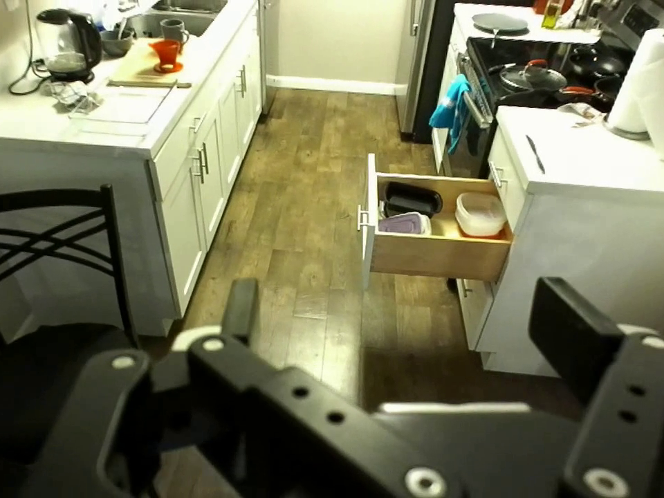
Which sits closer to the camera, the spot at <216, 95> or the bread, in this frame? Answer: not in this picture
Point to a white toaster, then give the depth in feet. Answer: not in view
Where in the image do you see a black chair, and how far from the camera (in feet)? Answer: <24, 201>, 4.5 ft
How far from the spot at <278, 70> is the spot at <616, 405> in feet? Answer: 14.5 ft
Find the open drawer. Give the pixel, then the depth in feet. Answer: <439, 256>, 5.7 ft
